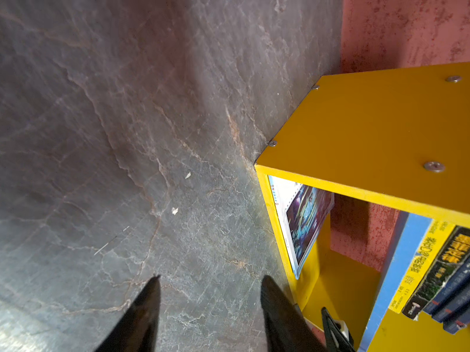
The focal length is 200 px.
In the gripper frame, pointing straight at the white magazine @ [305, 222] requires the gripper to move down.
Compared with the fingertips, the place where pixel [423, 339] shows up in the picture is lower.
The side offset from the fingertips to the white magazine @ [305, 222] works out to 16.9 centimeters right.
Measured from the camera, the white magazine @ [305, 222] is 34.8 centimeters away.
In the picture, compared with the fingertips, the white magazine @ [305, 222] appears higher.
